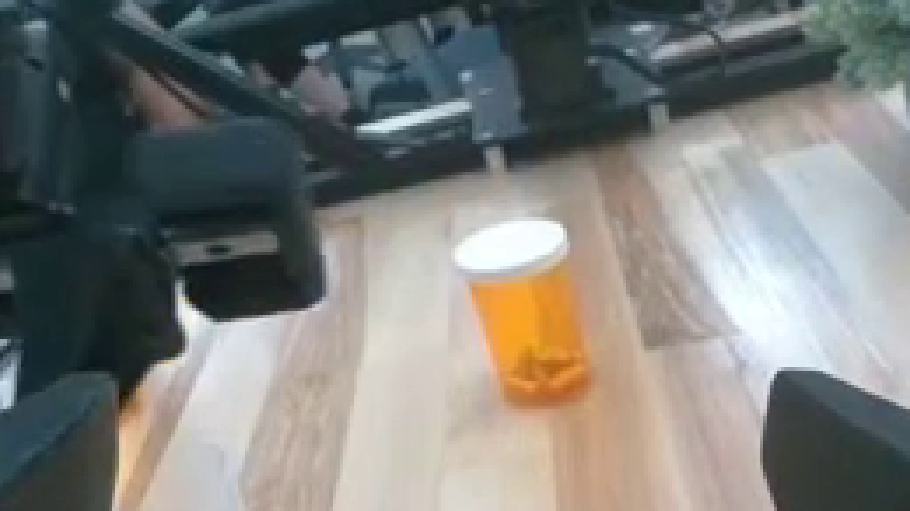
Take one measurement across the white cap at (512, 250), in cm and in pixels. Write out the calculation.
True size ≈ 4.6 cm
Endpoints: (456, 262), (569, 239)
Size in pixels = √((569 − 456)² + (262 − 239)²) = 115 px
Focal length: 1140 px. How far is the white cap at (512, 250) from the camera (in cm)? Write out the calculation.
Distance from the camera = focal length × true size ÷ size in pixels = 1140 × 4.6 ÷ 115 = 45.6 cm
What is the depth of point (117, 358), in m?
0.28
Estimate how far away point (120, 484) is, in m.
0.51
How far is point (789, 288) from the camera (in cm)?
48.9
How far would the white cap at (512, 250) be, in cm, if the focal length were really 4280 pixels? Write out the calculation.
Distance from the camera = focal length × true size ÷ size in pixels = 4280 × 4.6 ÷ 115 = 171.2 cm
